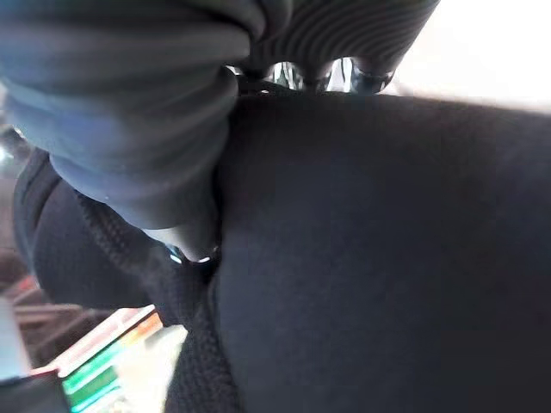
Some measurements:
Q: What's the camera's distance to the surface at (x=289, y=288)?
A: 66mm
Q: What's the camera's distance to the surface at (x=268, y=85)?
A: 87mm
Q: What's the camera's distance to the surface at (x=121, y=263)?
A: 91mm
